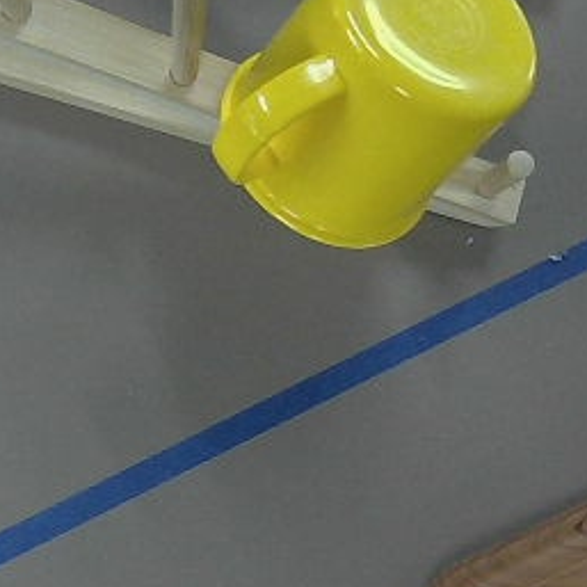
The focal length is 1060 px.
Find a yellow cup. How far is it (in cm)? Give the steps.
Position in the image: (398, 65)
Opposite edges: (293, 16), (459, 162)
Apparent size = √((459 - 293)² + (162 - 16)²) = 221 px
True size ≈ 6.2 cm
Distance from the camera = focal length · true size / apparent size = 1060 · 6.2 / 221 = 29.7 cm
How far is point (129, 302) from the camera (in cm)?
38.0
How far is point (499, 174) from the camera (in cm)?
35.4
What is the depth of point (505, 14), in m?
0.304
